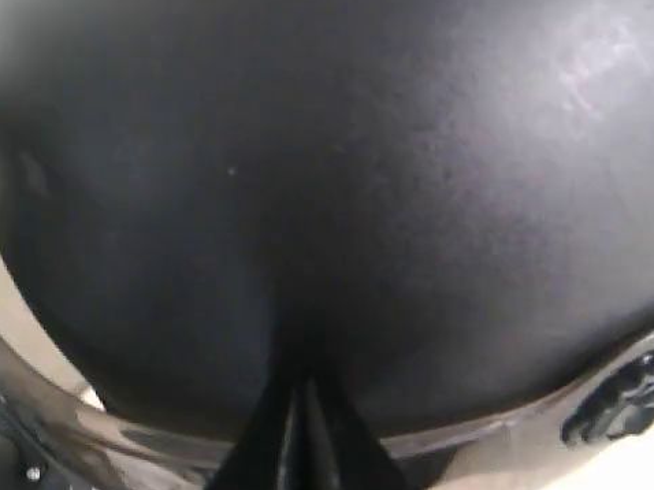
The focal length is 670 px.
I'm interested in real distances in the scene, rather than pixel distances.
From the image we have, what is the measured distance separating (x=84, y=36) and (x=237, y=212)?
0.124 feet

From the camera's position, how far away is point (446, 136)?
102 mm

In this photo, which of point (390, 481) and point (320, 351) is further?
point (320, 351)

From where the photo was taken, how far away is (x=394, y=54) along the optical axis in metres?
0.099

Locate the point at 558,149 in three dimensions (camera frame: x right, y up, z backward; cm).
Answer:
(3.5, 1.5, -10.5)

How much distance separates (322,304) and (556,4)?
5.7 centimetres

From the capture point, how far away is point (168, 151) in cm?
10.8

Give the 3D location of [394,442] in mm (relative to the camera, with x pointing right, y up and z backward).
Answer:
(12, -35, -118)

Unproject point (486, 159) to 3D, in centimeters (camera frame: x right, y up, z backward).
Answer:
(2.4, 1.3, -10.4)

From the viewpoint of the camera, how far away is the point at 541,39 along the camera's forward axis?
0.099 meters

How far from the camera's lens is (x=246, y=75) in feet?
0.337

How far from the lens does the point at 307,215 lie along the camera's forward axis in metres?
0.107

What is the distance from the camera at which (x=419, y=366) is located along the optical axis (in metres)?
0.115

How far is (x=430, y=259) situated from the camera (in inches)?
4.27

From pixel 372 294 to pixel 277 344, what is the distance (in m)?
0.019

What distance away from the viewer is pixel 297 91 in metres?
0.102

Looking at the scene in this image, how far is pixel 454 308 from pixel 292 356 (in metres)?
0.028

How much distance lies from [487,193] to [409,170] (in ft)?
0.042
